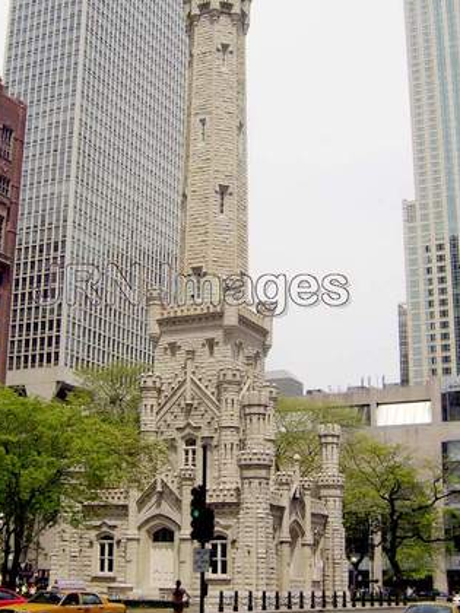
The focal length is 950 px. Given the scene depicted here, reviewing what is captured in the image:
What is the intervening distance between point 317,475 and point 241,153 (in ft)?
83.8

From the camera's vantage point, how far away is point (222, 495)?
60.2 meters

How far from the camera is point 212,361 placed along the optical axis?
65224 mm

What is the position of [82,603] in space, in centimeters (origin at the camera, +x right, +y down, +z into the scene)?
(-528, 1064, 3409)

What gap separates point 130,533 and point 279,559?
990cm

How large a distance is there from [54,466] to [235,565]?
1599cm

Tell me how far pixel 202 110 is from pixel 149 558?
3243 cm

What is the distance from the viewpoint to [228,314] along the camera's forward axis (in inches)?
2557

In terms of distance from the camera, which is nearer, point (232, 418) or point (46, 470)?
point (46, 470)

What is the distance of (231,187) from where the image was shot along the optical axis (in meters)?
69.2

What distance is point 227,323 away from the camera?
2547 inches

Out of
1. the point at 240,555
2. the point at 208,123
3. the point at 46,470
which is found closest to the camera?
the point at 46,470

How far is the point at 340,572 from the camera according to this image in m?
71.0

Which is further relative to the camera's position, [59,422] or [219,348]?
[219,348]

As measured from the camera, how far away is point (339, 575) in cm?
7094

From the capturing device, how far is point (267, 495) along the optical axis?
60.0m

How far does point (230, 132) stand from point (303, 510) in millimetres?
27774

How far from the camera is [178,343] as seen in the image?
66.7 metres

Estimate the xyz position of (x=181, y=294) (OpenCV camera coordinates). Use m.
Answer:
(-3.44, -0.89, 67.79)

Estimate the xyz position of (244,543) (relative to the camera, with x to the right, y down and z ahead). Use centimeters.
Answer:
(88, 1456, 5875)

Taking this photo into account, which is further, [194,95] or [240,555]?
[194,95]

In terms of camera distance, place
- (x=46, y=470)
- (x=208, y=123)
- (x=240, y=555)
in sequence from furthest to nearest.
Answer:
(x=208, y=123) > (x=240, y=555) > (x=46, y=470)

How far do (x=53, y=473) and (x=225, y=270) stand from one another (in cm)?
2305
